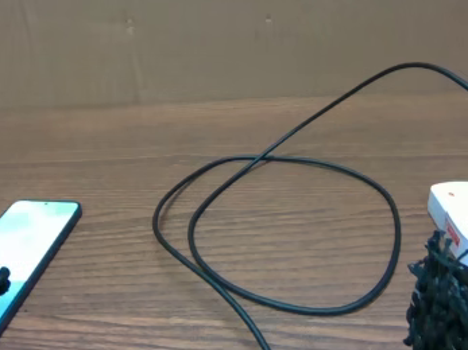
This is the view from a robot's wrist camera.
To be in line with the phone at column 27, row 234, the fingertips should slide 163 millimeters to the left.
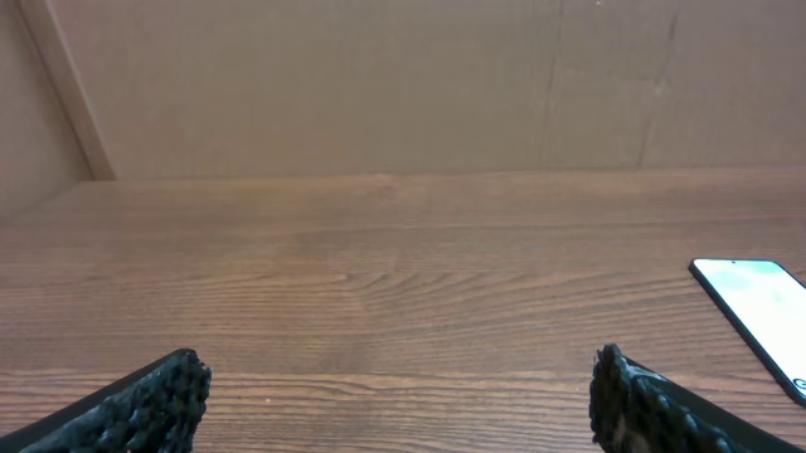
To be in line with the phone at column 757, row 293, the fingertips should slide 300 millimeters to the right.
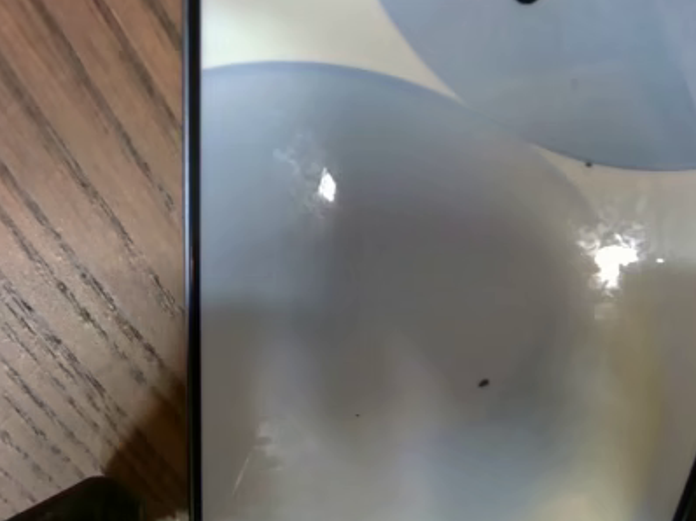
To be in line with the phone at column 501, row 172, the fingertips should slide 15 millimeters to the right.
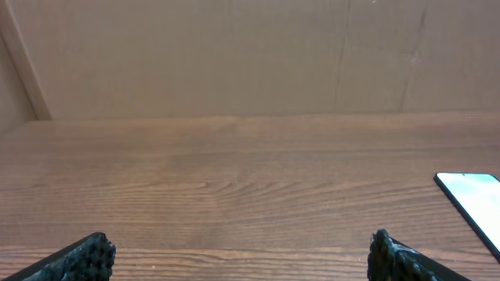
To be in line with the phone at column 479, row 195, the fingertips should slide 300 millimeters to the right.
